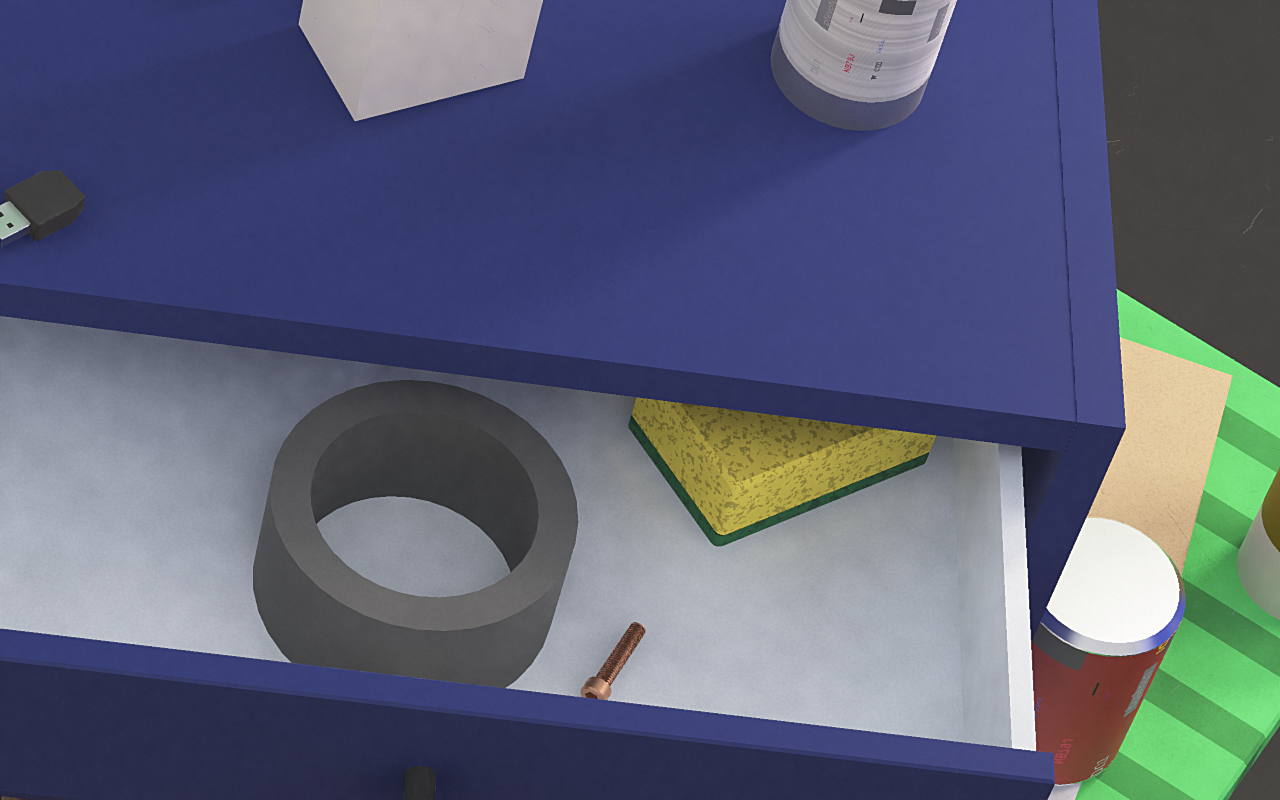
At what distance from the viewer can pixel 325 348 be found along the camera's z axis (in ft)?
4.90

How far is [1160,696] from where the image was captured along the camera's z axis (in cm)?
207.4

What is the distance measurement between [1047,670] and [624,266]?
1.656 feet

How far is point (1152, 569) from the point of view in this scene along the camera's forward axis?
1.98 meters

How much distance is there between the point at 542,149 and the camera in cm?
154.9

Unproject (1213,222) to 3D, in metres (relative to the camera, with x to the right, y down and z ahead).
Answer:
(0.414, -0.128, 3.297)

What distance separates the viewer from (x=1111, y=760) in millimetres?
2036

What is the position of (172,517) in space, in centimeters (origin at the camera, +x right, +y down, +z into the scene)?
(-15.8, 4.0, 153.9)

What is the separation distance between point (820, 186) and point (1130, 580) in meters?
0.46

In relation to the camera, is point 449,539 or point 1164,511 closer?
point 449,539

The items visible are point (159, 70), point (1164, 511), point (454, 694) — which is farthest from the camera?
point (1164, 511)

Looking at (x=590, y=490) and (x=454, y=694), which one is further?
(x=590, y=490)

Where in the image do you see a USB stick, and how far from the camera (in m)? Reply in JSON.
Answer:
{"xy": [39, 207], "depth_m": 1.480}

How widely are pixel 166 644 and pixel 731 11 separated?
304mm

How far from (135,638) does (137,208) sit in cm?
14.2

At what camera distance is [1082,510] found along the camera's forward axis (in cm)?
155.6

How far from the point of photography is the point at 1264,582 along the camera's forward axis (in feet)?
6.91

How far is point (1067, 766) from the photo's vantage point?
2.02 metres
